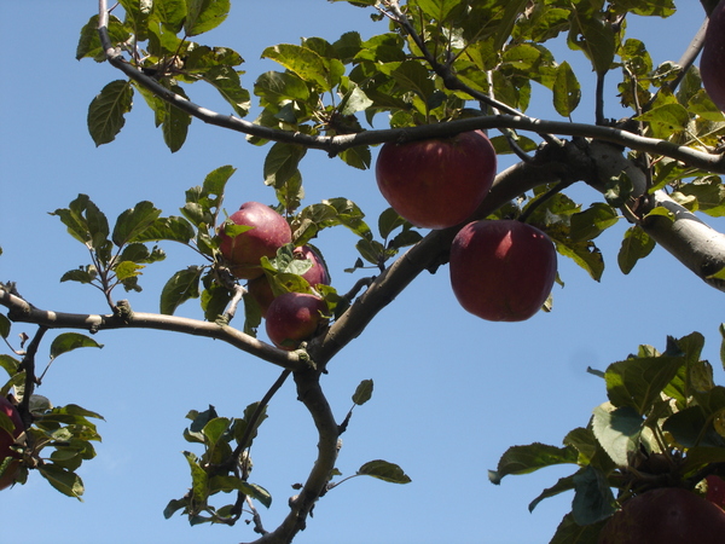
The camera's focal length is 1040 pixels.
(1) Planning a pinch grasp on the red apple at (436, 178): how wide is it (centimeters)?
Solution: That'd be about 8.2 cm.
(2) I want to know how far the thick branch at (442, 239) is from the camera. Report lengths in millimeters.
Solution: Around 781 mm.
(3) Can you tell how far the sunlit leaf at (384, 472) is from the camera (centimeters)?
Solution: Somewhere near 85.7 cm.
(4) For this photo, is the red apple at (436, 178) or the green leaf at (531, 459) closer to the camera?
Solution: The green leaf.
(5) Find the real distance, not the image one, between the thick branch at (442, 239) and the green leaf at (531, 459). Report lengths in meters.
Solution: ~0.221 m
